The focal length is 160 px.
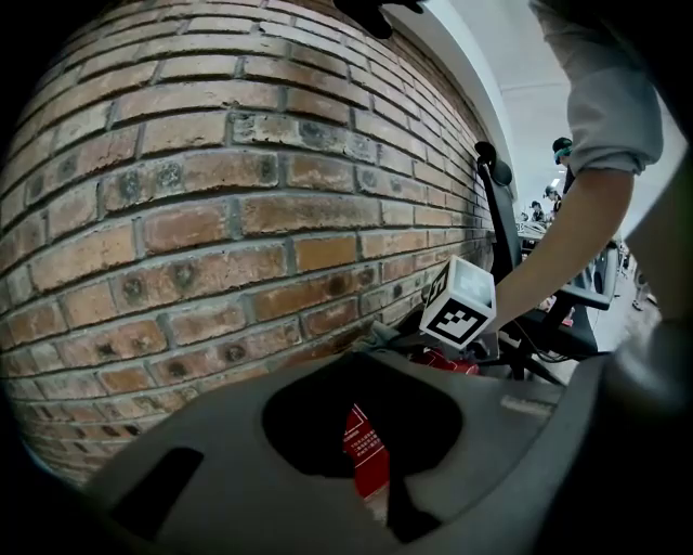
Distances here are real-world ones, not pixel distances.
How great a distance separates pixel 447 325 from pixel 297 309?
20.8cm

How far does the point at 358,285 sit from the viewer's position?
307 mm

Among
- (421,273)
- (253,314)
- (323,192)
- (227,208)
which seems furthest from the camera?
(421,273)

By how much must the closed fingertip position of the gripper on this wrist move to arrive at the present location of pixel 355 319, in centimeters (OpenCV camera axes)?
(0.5, 3.5, 21.3)

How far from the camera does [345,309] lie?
11.85 inches

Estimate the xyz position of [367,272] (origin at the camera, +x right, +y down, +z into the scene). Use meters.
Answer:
(0.035, -0.006, 0.314)

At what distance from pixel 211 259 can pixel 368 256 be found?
0.814 ft

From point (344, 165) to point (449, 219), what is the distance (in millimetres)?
431

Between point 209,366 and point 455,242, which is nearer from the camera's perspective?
point 209,366

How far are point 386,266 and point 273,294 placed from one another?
228mm

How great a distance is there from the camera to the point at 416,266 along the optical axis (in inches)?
16.24

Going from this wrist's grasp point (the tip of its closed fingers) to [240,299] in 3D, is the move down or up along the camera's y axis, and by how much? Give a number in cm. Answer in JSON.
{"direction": "up", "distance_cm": 2.1}

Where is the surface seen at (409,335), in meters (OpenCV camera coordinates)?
(0.097, 0.097, 0.246)

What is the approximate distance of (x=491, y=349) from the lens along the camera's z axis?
7.65 inches

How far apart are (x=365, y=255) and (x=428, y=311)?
0.515 ft

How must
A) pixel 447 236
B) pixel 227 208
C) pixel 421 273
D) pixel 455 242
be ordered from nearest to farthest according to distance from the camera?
pixel 227 208 → pixel 421 273 → pixel 447 236 → pixel 455 242

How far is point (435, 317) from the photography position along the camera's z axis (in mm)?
169

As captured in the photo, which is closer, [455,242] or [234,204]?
[234,204]

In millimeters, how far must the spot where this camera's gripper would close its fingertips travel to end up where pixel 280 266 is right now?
161

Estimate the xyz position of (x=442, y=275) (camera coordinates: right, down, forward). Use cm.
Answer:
(11.7, 0.0, 19.0)

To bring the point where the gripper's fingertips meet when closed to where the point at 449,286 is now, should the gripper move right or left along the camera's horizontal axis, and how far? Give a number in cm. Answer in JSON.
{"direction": "right", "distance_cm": 9.7}

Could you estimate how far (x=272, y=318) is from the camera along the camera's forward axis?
0.222 metres

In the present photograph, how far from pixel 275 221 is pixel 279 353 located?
8.02 inches

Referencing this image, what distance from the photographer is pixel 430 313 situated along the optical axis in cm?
17.3

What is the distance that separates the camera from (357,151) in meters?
0.244

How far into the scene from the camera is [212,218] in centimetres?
15.3

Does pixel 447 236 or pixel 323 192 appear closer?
pixel 323 192
